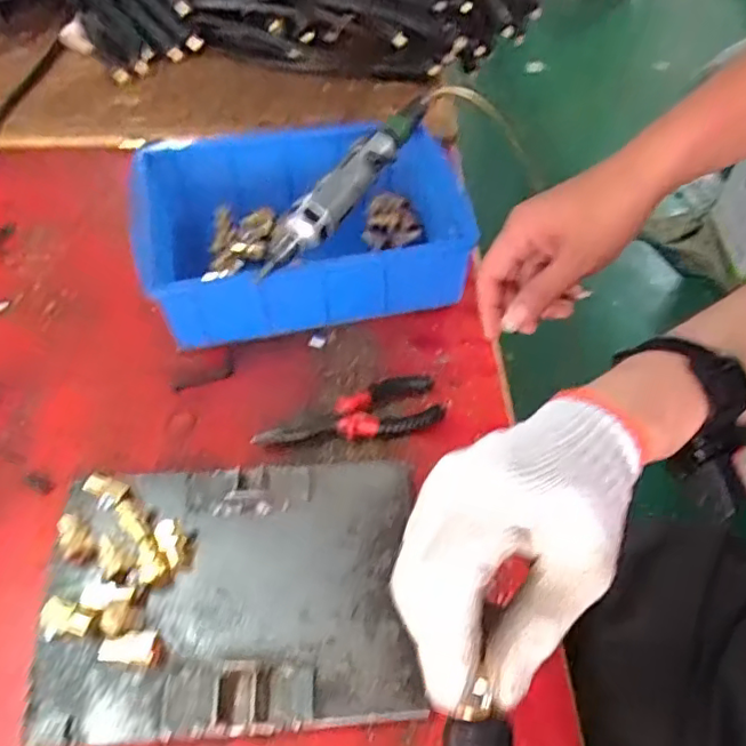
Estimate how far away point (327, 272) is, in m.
0.587
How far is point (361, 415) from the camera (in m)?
0.540
